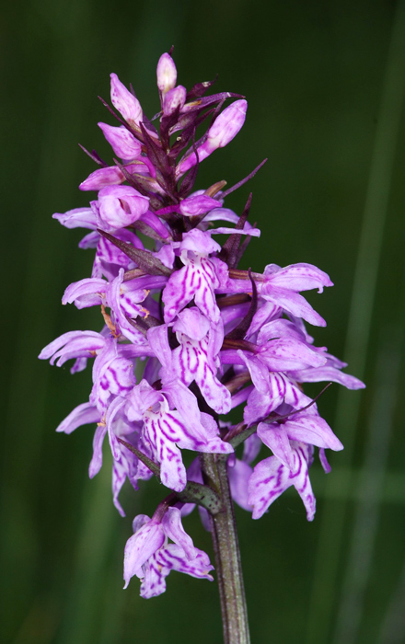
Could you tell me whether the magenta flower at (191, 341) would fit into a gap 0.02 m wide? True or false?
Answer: false
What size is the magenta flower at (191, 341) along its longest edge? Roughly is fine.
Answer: approximately 0.10 m
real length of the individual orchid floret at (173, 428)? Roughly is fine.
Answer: approximately 0.02 m
